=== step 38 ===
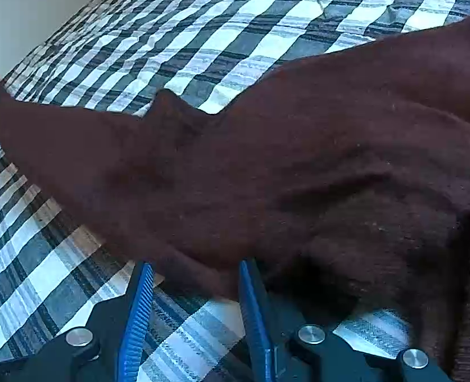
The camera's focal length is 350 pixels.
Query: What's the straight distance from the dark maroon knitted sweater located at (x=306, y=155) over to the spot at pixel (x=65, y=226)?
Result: A straight line from the dark maroon knitted sweater located at (x=306, y=155) to the spot at pixel (x=65, y=226) would be 0.140 m long.
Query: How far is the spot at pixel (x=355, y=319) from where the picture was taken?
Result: The camera sees the spot at pixel (x=355, y=319) at a depth of 0.100 m.
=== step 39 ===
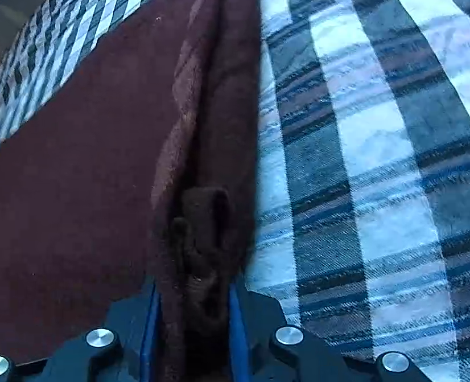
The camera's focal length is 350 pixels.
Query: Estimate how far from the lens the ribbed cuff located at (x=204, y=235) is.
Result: Relative to the camera, the ribbed cuff located at (x=204, y=235) sits at a depth of 0.122 m.
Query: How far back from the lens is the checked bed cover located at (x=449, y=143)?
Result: The checked bed cover located at (x=449, y=143) is at a depth of 0.092 m.
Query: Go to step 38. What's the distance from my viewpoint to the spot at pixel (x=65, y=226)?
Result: The image puts the spot at pixel (x=65, y=226) at a depth of 0.184 m.
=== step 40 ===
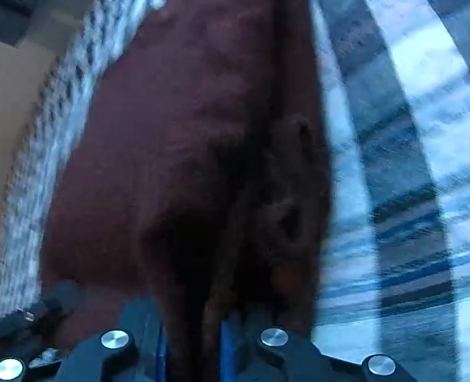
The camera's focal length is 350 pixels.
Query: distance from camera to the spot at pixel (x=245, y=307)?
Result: The distance between the lens and the spot at pixel (x=245, y=307) is 0.099 m.
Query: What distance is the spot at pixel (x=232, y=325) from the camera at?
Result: The spot at pixel (x=232, y=325) lies at roughly 0.087 m from the camera.
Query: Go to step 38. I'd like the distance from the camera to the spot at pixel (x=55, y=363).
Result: Seen from the camera, the spot at pixel (x=55, y=363) lies at a depth of 0.062 m.
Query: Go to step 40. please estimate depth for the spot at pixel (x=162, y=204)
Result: The camera is separated from the spot at pixel (x=162, y=204) by 0.093 m.
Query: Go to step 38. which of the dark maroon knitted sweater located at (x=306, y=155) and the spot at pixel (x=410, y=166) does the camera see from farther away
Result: Of the dark maroon knitted sweater located at (x=306, y=155) and the spot at pixel (x=410, y=166), the camera is farther from the dark maroon knitted sweater located at (x=306, y=155).
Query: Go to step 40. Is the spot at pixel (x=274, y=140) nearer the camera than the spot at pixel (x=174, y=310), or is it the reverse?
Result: Of the spot at pixel (x=174, y=310) and the spot at pixel (x=274, y=140), the one nearer the lens is the spot at pixel (x=174, y=310).
